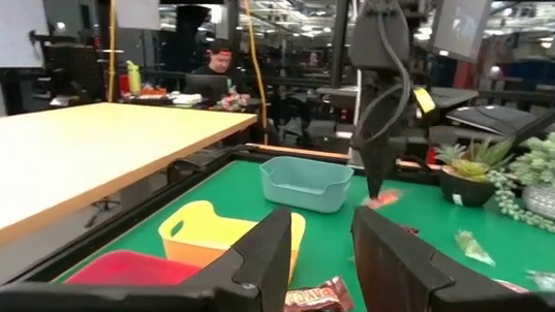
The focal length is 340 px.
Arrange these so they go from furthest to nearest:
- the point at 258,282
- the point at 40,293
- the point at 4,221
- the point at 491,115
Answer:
the point at 491,115
the point at 4,221
the point at 258,282
the point at 40,293

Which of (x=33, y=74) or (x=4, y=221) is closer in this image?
(x=4, y=221)

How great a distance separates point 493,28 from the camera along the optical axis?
3.069 metres

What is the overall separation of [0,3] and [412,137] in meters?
3.388

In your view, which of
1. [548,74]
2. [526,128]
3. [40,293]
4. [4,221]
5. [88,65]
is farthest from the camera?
[548,74]

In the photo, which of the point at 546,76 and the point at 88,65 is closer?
the point at 88,65

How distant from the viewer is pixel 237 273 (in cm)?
6.4

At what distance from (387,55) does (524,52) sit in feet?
11.448

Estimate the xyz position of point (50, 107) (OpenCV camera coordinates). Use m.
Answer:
(-1.615, -0.340, 2.401)

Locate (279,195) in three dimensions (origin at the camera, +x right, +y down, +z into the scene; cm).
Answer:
(0.4, 6.9, 57.8)

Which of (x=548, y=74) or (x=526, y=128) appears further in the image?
(x=548, y=74)

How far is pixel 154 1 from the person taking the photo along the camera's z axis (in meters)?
2.999

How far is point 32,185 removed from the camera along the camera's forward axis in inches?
22.43

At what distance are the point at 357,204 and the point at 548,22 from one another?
3.396m

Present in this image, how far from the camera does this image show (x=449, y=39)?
100.4cm

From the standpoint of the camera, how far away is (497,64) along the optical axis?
122.44 inches

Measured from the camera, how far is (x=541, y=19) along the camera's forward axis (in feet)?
9.452

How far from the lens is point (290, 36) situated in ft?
10.787

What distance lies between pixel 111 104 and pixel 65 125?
460 millimetres

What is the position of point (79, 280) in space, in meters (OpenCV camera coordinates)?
(-0.167, 0.105, 0.280)

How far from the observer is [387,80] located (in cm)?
39.6

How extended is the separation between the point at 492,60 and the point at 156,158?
3433 millimetres
